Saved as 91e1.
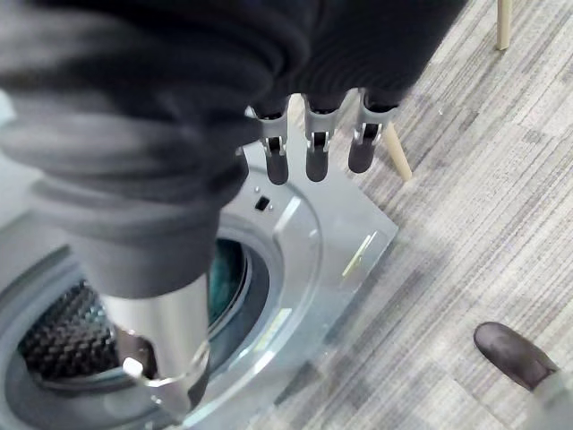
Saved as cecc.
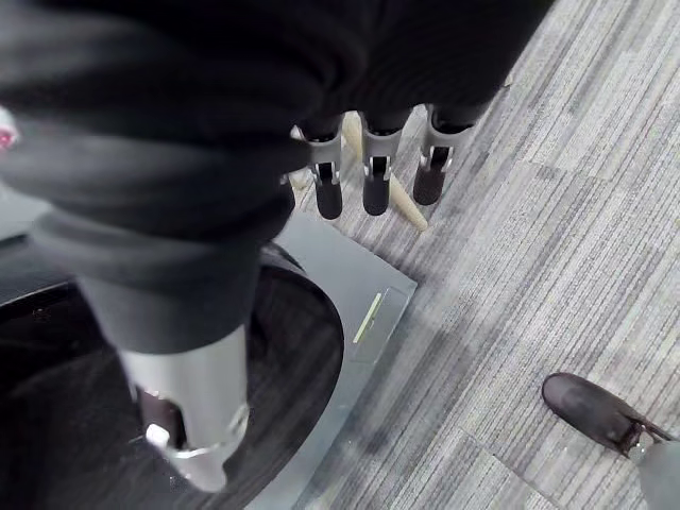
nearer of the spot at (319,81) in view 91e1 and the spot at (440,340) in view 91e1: the spot at (319,81) in view 91e1
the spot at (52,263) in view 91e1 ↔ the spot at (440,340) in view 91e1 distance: 24 in
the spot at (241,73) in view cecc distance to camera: 2 in
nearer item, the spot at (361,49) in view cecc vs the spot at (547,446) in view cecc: the spot at (361,49) in view cecc
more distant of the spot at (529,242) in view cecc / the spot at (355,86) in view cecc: the spot at (529,242) in view cecc
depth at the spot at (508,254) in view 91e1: 20 in
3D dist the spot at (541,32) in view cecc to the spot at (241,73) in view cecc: 35 in
